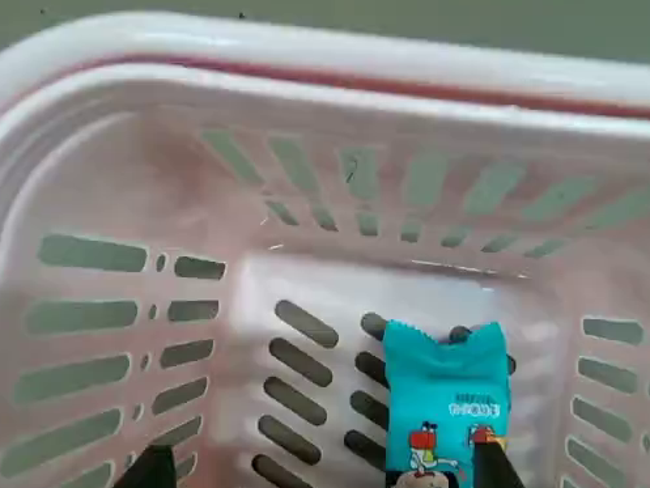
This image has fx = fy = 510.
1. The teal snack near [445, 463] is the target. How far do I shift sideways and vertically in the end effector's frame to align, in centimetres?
It's 4.3 cm to the right and 2.5 cm down.
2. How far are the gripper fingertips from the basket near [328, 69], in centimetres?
About 11.2 cm.
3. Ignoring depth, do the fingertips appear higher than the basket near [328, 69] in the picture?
No.
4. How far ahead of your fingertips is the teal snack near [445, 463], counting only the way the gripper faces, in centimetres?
The teal snack near [445, 463]: 3.7 cm.
